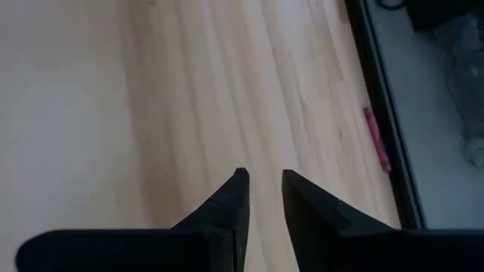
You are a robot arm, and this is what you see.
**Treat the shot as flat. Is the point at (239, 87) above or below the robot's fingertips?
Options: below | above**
above

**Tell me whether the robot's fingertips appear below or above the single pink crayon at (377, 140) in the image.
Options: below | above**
below

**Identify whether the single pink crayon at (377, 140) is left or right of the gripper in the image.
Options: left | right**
right

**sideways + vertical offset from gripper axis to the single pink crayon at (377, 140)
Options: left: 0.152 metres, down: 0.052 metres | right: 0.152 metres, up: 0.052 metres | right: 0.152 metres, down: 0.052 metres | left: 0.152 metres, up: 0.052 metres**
right: 0.152 metres, down: 0.052 metres

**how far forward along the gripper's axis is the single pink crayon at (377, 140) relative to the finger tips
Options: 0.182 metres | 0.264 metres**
0.182 metres

